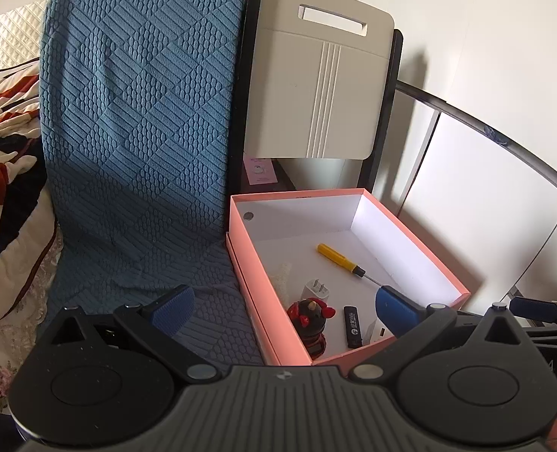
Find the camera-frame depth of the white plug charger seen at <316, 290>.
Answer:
0.450 m
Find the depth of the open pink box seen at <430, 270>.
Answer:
0.458 m
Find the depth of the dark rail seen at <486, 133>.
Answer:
0.447 m
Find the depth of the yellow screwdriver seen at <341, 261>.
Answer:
0.566 m
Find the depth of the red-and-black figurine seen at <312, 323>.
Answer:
0.362 m
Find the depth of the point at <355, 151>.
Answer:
0.587 m
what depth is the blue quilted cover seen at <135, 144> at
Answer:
0.429 m
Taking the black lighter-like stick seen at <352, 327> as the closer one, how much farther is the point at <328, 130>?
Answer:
0.099 m
